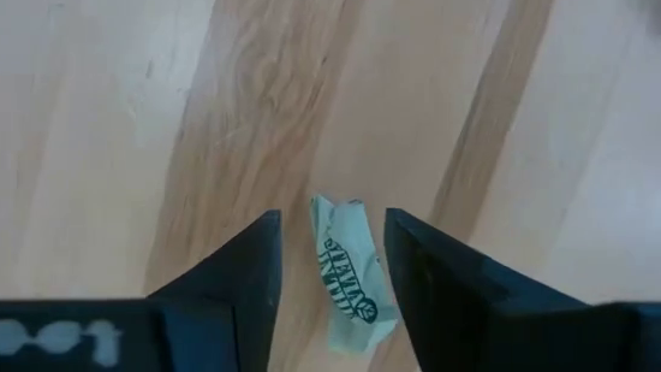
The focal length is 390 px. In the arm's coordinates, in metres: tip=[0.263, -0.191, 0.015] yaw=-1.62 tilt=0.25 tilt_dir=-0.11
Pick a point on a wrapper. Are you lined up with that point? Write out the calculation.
Wrapper: at (349, 276)
Spot straight below the gripper: (332, 211)
Offset right in the picture: about 0.005 m
Offset up in the picture: about -0.022 m
Picture right, in the arm's axes = (cos(yaw), sin(yaw)) = (cos(-1.62), sin(-1.62)) = (-0.049, -0.999)
Picture up, in the arm's axes = (-sin(yaw), cos(yaw)) = (0.999, -0.049)
Move = offset right * picture right + offset up * picture up = 0.005 * (-0.049, -0.999) + (-0.022) * (0.999, -0.049) = (-0.022, -0.004) m
Target = tip + move = (0.263, -0.191) + (-0.022, -0.004) = (0.241, -0.195) m
Distance to move = sqrt((-0.022)^2 + (-0.004)^2) = 0.022 m
Lined up (within 0.02 m)? 0.022 >= 0.02, so no
